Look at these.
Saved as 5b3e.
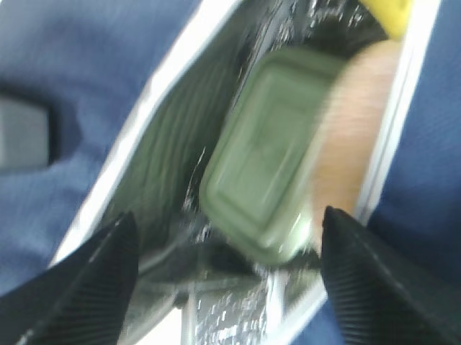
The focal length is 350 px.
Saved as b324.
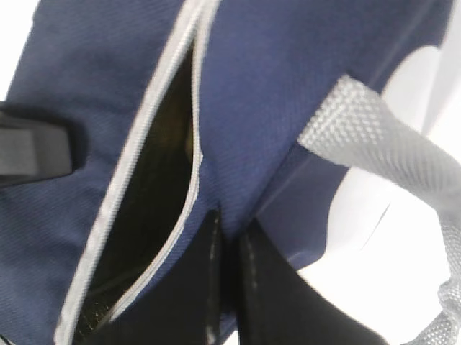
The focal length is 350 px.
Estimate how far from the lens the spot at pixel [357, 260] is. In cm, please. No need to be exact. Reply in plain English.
33 centimeters.
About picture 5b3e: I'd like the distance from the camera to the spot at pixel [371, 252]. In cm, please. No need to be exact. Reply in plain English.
Estimated at 9 centimeters.
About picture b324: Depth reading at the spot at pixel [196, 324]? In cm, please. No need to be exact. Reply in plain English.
Close to 6 centimeters.
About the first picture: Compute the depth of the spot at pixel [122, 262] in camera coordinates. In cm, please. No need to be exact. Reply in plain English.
It's 10 centimeters away.
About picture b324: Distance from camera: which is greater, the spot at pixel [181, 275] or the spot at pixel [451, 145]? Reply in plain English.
My answer is the spot at pixel [451, 145].
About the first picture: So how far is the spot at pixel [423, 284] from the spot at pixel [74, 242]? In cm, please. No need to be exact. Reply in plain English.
approx 12 centimeters
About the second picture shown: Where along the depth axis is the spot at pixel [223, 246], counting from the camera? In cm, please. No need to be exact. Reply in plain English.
About 10 centimeters from the camera.
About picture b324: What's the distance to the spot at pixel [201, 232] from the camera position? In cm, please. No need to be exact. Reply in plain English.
About 10 centimeters from the camera.
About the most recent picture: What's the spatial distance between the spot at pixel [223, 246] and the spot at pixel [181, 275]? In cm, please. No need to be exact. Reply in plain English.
About 2 centimeters apart.
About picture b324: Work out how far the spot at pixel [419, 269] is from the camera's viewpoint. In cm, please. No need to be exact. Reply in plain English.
Around 31 centimeters.
